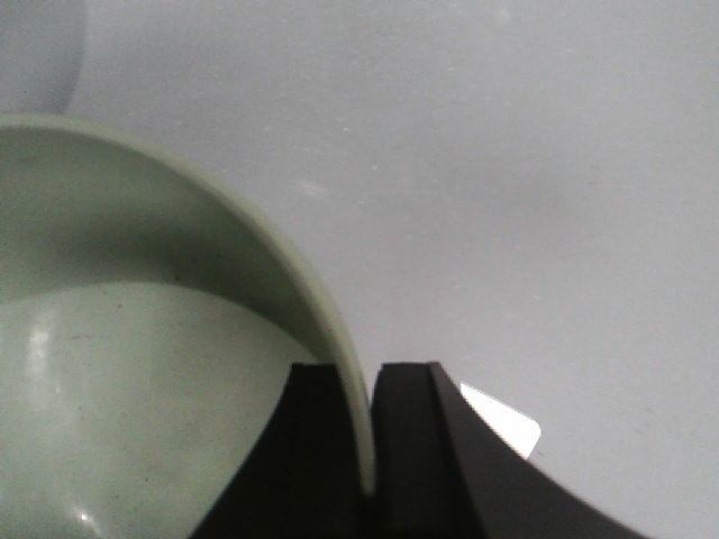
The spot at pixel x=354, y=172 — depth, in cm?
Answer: Approximately 19.3 cm.
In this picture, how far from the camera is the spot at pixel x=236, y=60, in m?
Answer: Roughly 0.194 m from the viewpoint.
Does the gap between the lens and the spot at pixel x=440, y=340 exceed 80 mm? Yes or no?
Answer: yes
